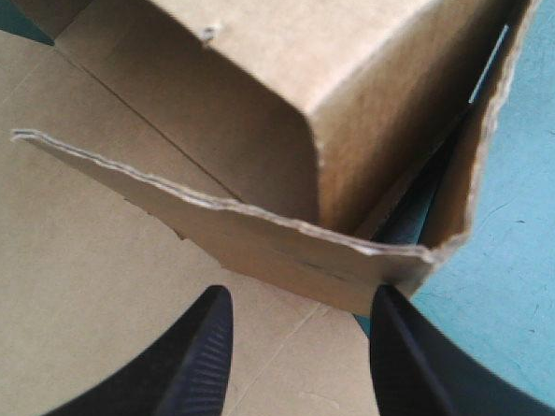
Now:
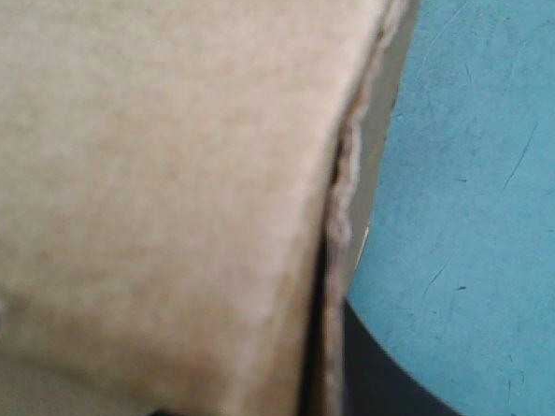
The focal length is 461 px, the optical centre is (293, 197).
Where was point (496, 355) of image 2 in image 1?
[533, 282]
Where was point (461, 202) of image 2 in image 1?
[544, 151]
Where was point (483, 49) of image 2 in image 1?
out of view
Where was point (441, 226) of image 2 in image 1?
[519, 167]
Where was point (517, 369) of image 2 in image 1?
[548, 297]
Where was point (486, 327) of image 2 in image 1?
[531, 258]
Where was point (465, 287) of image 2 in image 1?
[524, 221]
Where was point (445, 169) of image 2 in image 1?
[538, 119]
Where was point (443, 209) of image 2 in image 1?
[525, 153]
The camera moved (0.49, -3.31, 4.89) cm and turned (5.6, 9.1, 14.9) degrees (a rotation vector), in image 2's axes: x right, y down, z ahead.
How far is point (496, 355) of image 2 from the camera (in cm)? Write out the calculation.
Match in image 1: (533, 282)
Lens distortion: small
With the camera's turn undone = (533, 282) rotated by (-5.6, -9.1, -14.9) degrees = (468, 269)
Disparity in y = 269 − 355 = -86 px
Pixels from centre = 269 − 197 = 72 px
Depth = (focal length × move down − pixels from centre × move ahead) ÷ disparity = (461 × (-3.31) − 72 × 4.89) ÷ (-86) = (-1525.91 − 352.08) ÷ (-86) = -1877.99 ÷ (-86) = 21.8 cm
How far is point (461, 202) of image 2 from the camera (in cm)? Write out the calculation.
Match in image 1: (544, 151)
Lens distortion: small
With the camera's turn undone = (544, 151) rotated by (-5.6, -9.1, -14.9) degrees = (442, 148)
Disparity in y = 148 − 202 = -54 px
Pixels from centre = 148 − 197 = -49 px
Depth = (focal length × move down − pixels from centre × move ahead) ÷ disparity = (461 × (-3.31) − (-49) × 4.89) ÷ (-54) = (-1525.91 − (-239.61)) ÷ (-54) = -1286.3 ÷ (-54) = 23.8 cm
